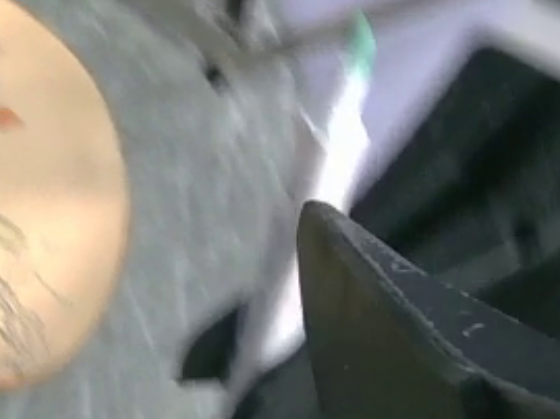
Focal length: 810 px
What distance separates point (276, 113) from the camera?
690 millimetres
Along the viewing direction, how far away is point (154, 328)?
513 millimetres
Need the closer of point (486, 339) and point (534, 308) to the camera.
point (486, 339)
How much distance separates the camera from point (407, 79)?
763 millimetres
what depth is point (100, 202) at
459 millimetres
